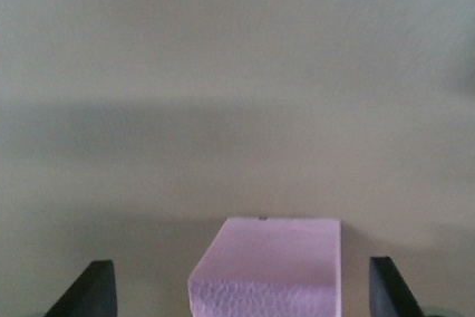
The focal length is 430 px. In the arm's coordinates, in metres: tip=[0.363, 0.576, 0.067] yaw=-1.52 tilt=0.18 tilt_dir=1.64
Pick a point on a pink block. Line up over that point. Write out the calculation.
Pink block: pixel (268, 290)
Where the gripper would land: (274, 203)
Offset right in the picture ≈ 0.008 m
Offset up in the picture ≈ -0.013 m
Picture right, in the arm's axes = (cos(yaw), sin(yaw)) = (cos(-1.52), sin(-1.52)) = (0.051, -0.999)
Picture up, in the arm's axes = (-sin(yaw), cos(yaw)) = (0.999, 0.051)
Move = offset right * picture right + offset up * picture up = 0.008 * (0.051, -0.999) + (-0.013) * (0.999, 0.051) = (-0.013, -0.009) m
Target = tip + move = (0.363, 0.576) + (-0.013, -0.009) = (0.350, 0.567) m
Distance to move = sqrt((-0.013)^2 + (-0.009)^2) = 0.016 m
Already lined up (within 0.02 m)? 0.016 < 0.02, so yes
